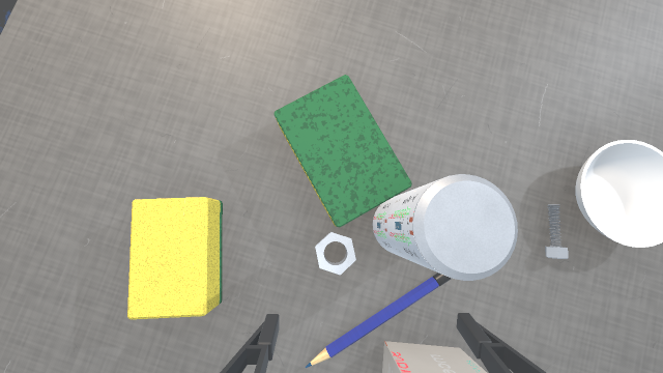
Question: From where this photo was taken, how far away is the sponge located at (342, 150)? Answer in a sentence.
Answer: The sponge located at (342, 150) is at a depth of 25.0 cm.

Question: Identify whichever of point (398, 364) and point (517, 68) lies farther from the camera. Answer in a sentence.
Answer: Of point (398, 364) and point (517, 68), the one farther from the camera is point (517, 68).

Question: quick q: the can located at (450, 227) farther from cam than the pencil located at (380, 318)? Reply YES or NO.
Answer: NO

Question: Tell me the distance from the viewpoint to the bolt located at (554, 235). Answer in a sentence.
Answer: The camera depth at the bolt located at (554, 235) is 27.4 cm.

